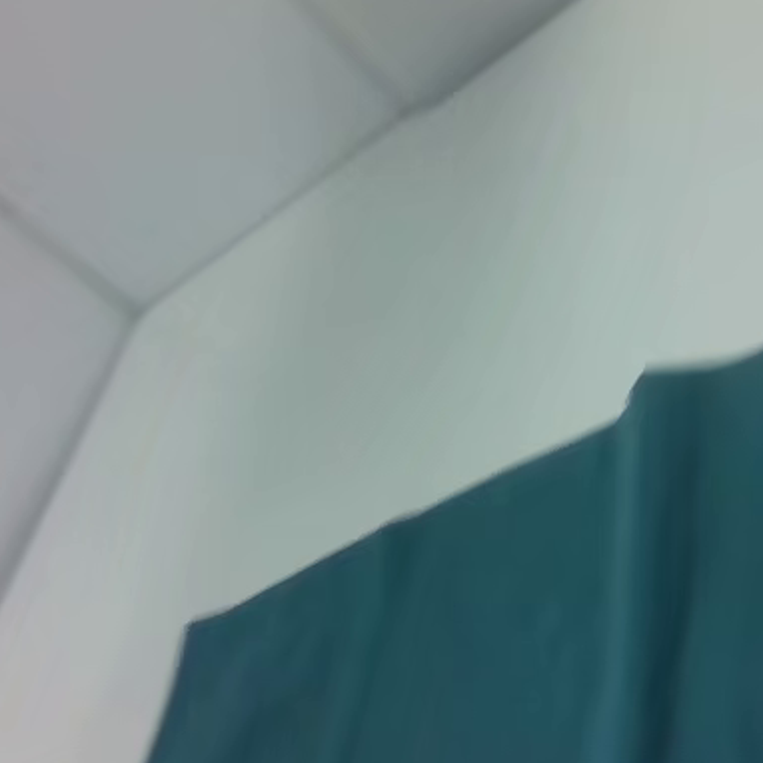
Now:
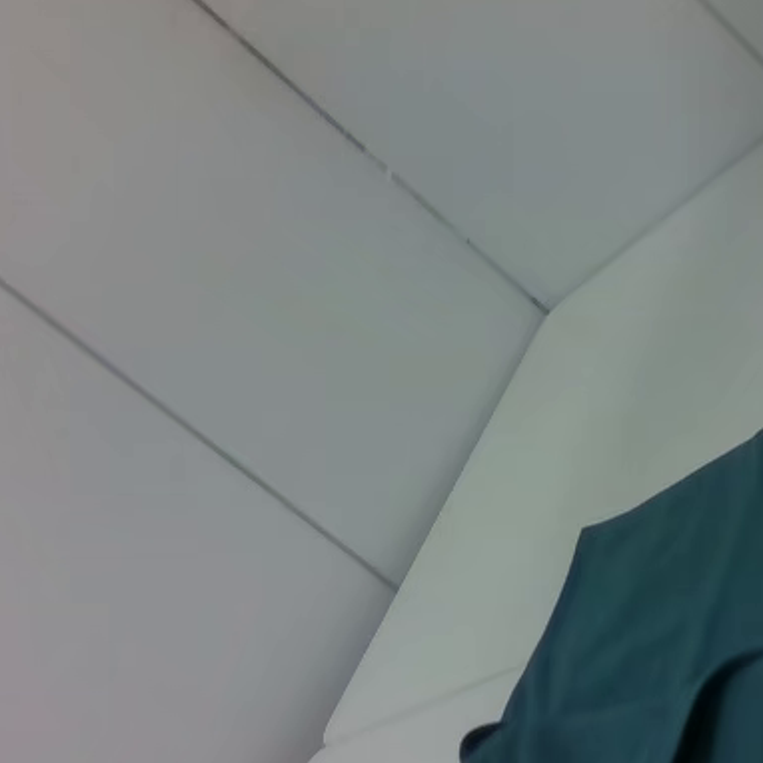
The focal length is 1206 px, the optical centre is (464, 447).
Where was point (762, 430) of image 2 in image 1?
[384, 525]
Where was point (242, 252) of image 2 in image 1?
out of view
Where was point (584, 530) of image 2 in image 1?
[189, 626]
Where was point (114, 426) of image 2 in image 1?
out of view
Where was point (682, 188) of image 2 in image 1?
[283, 189]
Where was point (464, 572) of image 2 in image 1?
[48, 650]
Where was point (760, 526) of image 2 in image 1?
[386, 656]
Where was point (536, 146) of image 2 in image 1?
[114, 133]
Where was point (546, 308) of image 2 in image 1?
[139, 310]
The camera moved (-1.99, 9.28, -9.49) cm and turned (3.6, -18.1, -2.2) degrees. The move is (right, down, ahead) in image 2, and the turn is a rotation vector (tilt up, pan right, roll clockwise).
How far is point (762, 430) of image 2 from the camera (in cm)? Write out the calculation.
In image 1: (384, 525)
Lens distortion: small
Corrected for the turn = (384, 525) rotated by (-3.6, 18.1, 2.2) degrees = (768, 610)
Shift in y = 610 - 430 = 180 px
Pixels from centre = 610 - 447 = 163 px
Depth = (focal length * move down - pixels from centre * move ahead) / shift = (1206 * 9.28 - 163 * (-9.49)) / 180 = (11191.68 - (-1546.87)) / 180 = 12738.55 / 180 = 70.8 cm
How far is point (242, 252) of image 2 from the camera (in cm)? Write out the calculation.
In image 1: out of view, so can't triangulate
Depth ≈ 119.7 cm
